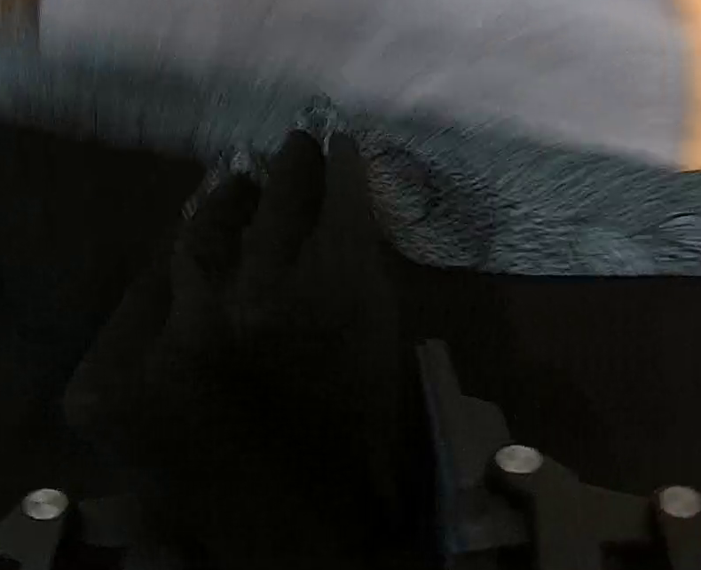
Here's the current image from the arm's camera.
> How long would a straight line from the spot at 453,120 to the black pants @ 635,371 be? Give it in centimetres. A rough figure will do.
~11 cm
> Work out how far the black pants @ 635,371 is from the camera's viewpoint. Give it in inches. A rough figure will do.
~6 in
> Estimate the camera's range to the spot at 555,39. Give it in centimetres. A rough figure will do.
~19 cm
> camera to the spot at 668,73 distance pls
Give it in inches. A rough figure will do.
~7 in
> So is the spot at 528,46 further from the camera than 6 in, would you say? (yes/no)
Yes
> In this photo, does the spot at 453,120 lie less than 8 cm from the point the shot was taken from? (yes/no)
No
